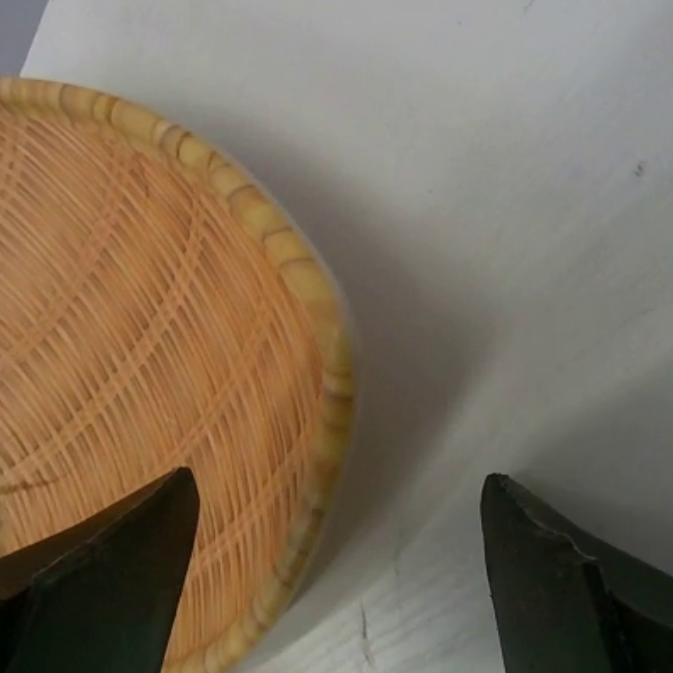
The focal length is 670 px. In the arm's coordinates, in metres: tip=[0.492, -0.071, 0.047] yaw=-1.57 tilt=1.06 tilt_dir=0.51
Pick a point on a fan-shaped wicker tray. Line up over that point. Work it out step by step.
Fan-shaped wicker tray: at (141, 321)
Spot straight below the gripper: (416, 479)
Offset right in the image: about -0.101 m
Offset up in the image: about 0.046 m
Image right, in the arm's axes = (cos(yaw), sin(yaw)) = (cos(-1.57), sin(-1.57)) = (0.001, -1.000)
Image up, in the arm's axes = (-sin(yaw), cos(yaw)) = (1.000, 0.001)
Move = offset right * image right + offset up * image up = -0.101 * (0.001, -1.000) + 0.046 * (1.000, 0.001) = (0.046, 0.101) m
Goal = tip + move = (0.492, -0.071) + (0.046, 0.101) = (0.538, 0.030) m
Distance to move = sqrt(0.046^2 + 0.101^2) = 0.111 m
Lined up to begin with (within 0.02 m)? 0.111 >= 0.02, so no
